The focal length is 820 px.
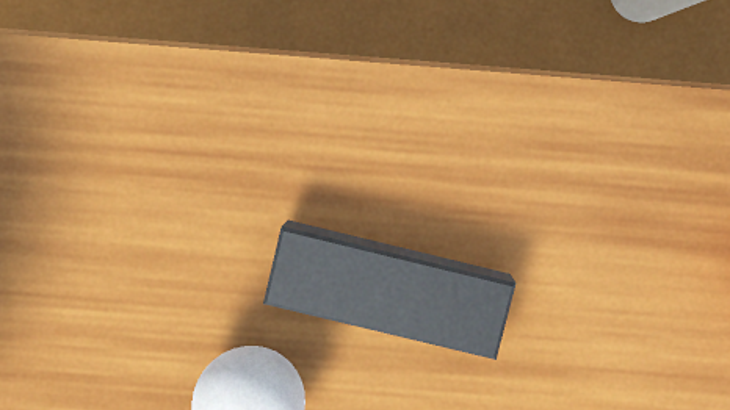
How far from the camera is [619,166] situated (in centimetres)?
27.9

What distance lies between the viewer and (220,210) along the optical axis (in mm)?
287

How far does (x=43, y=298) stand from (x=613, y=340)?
200mm

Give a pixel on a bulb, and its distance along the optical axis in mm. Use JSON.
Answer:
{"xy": [248, 402], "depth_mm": 257}

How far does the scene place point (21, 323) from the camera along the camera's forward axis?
294 millimetres

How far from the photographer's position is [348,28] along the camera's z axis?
3.664ft

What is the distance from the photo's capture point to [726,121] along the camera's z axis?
0.903ft

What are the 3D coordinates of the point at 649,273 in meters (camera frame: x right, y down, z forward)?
(0.099, 0.024, 0.282)

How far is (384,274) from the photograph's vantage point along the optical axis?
268mm

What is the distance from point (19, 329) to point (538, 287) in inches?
7.17

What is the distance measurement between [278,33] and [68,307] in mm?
872

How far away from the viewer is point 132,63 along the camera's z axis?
28.2cm

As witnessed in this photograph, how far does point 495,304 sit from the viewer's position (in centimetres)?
26.7

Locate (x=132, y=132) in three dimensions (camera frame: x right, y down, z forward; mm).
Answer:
(-80, -25, 285)

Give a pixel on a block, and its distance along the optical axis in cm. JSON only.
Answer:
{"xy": [389, 290], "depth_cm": 26.8}
